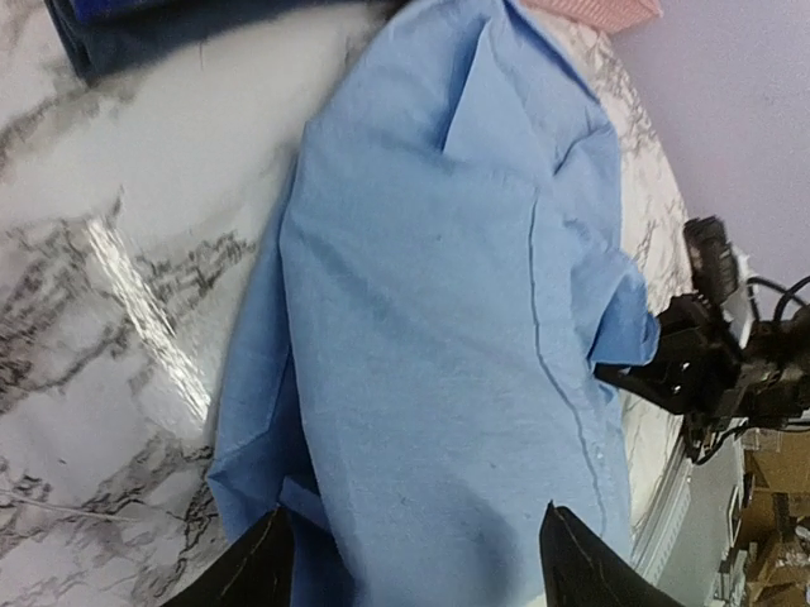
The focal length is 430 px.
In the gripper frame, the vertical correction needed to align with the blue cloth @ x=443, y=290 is two centimetres up.
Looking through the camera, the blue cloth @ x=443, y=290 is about seventeen centimetres away.
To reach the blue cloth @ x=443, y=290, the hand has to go right.
